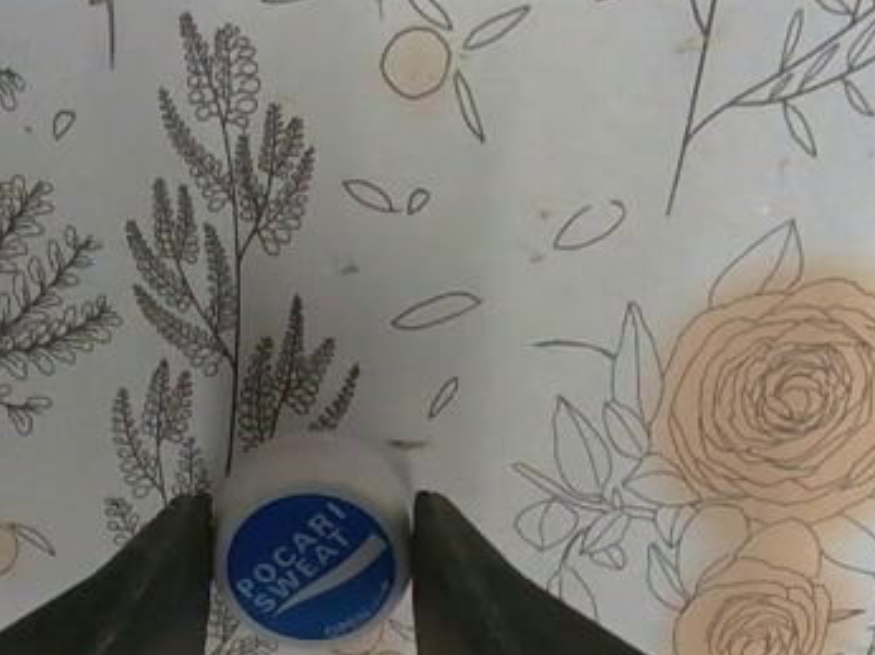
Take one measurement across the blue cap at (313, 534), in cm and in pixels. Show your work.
True size: about 2.9 cm
Endpoints: (313, 436), (313, 641)
Size in the image = 641 - 436 = 205 px
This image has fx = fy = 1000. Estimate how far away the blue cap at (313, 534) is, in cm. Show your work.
Depth = focal length * true size / size in the image = 1000 * 2.9 / 205 = 14.1 cm
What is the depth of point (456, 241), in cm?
14.2
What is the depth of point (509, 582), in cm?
10.6
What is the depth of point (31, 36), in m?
0.132
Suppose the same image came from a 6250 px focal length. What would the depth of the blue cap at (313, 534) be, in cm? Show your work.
Depth = focal length * true size / size in the image = 6250 * 2.9 / 205 = 88.4 cm
